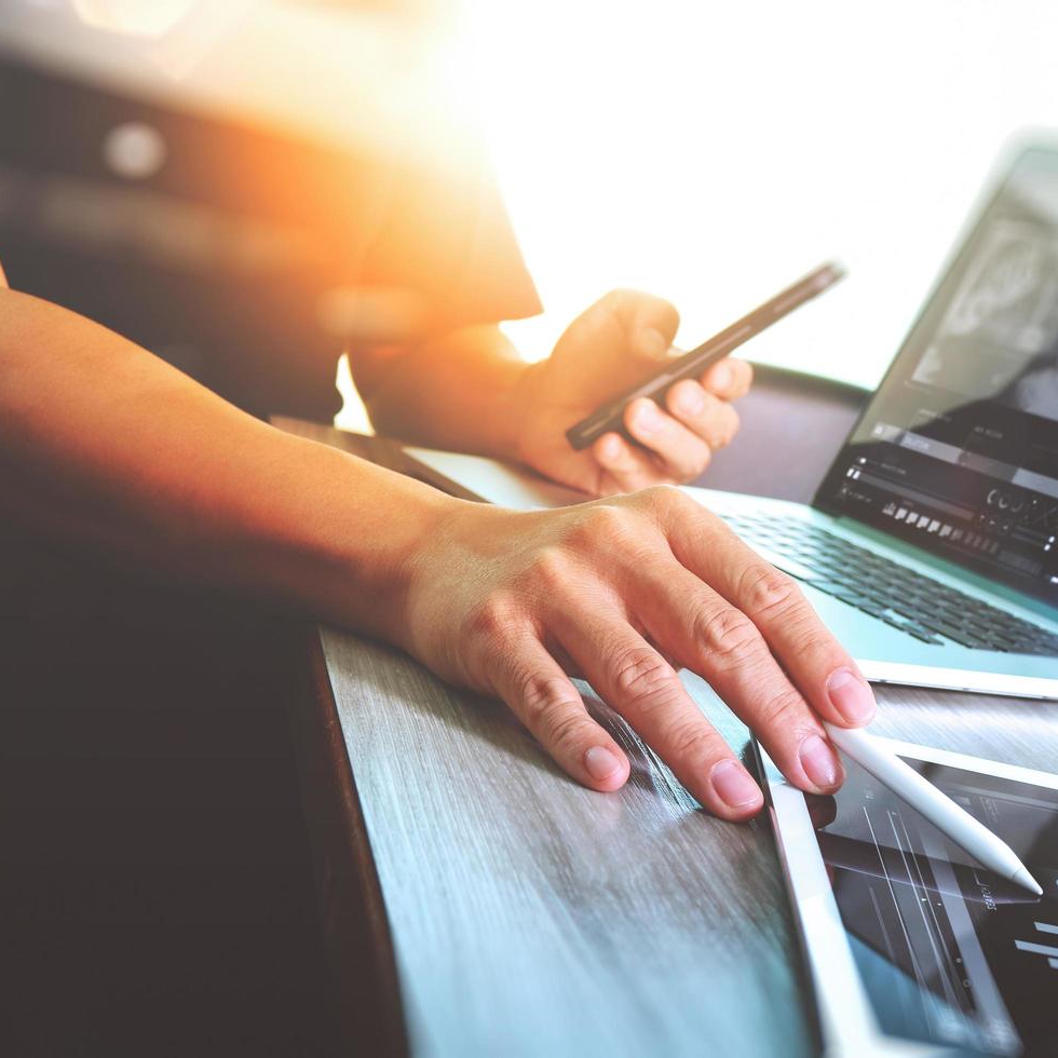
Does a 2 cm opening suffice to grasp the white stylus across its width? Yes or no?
yes
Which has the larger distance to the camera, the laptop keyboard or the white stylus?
the laptop keyboard
